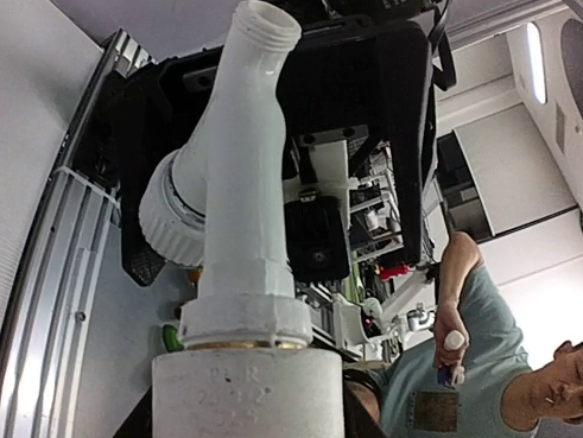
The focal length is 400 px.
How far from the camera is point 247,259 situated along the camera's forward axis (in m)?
0.079

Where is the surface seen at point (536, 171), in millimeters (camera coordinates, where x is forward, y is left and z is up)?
(4706, -3266, 566)

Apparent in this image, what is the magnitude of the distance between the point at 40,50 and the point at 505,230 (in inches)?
206.42

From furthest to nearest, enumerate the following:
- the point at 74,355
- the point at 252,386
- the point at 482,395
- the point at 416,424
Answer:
the point at 416,424
the point at 482,395
the point at 74,355
the point at 252,386

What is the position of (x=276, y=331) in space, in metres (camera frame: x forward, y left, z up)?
(0.074, 0.003, -0.021)

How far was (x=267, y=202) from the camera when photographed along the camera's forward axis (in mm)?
85

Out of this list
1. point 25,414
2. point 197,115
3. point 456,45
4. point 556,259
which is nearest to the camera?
point 197,115

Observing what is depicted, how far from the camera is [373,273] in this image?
4351 millimetres

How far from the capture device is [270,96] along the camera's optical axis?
0.097 meters

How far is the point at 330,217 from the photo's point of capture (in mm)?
221

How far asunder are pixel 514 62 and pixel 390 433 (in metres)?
5.311

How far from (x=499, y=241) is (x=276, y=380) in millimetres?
5331

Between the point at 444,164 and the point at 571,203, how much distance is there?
1.979 metres

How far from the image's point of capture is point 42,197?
420mm

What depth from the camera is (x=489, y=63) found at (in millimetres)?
4975

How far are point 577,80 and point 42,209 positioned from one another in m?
3.687

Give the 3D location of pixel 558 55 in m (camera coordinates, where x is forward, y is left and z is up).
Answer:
(3.186, -2.686, 1.535)

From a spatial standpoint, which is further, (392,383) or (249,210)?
(392,383)

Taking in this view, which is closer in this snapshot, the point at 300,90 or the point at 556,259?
the point at 300,90

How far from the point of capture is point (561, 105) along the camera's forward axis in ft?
12.099

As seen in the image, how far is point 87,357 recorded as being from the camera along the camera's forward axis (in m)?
0.399

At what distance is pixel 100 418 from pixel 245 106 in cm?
43.7

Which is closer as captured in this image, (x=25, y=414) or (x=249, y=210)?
(x=249, y=210)
